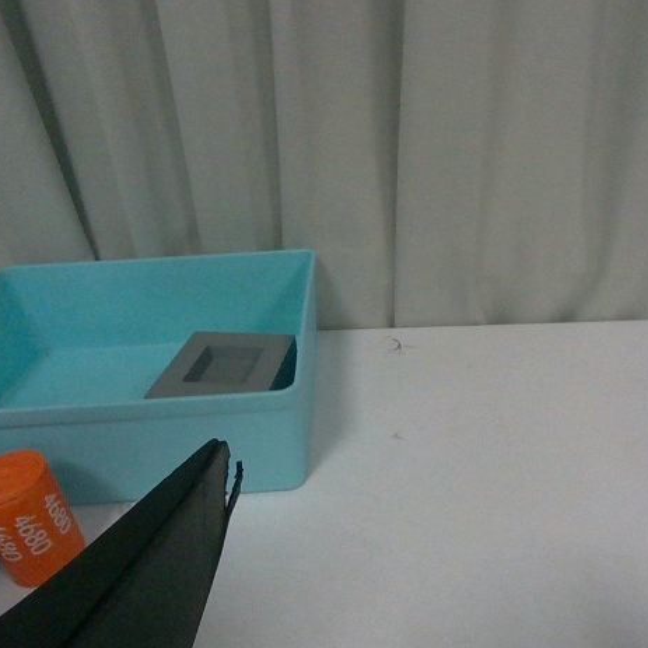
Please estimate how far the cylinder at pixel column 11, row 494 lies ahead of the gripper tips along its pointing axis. 15.6 cm.
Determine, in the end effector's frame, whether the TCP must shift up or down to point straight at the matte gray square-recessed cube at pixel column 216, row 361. Down.
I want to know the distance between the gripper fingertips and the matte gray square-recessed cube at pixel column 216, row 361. 38.6 cm.
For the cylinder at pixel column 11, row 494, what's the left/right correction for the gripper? Left by 23.3 cm.
